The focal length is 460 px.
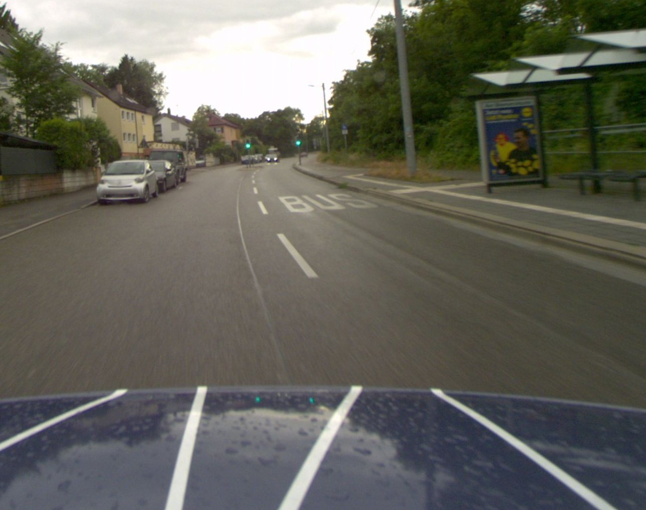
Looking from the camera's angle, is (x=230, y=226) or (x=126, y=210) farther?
(x=126, y=210)

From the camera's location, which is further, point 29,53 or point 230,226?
point 29,53

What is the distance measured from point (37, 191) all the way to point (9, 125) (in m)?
7.76

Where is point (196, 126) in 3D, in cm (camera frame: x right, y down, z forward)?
(-1933, -1961, 6780)

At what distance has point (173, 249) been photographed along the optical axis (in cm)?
800

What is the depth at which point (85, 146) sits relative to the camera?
65.2 ft

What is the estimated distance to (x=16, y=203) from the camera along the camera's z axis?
14.1 meters

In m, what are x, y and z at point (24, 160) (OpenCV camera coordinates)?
(-11.01, -3.23, 14.85)

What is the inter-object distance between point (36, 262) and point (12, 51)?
19.8m

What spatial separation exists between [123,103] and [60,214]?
138 ft

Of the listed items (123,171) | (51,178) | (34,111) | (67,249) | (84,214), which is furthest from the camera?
(34,111)

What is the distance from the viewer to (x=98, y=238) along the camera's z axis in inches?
352

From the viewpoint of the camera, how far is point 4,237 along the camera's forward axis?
28.9ft

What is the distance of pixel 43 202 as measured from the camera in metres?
15.2

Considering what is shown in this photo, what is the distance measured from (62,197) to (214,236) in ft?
37.6

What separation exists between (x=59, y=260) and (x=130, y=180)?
767cm

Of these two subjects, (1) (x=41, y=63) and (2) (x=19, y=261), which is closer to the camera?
(2) (x=19, y=261)

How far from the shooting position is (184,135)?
243ft

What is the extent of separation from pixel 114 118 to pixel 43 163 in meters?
35.6

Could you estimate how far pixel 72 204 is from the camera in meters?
14.2

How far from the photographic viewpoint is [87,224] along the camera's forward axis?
10724mm

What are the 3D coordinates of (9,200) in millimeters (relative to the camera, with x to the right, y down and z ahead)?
(-10464, -1543, 13516)

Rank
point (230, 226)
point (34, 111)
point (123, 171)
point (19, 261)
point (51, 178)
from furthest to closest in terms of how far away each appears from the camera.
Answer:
point (34, 111) → point (51, 178) → point (123, 171) → point (230, 226) → point (19, 261)
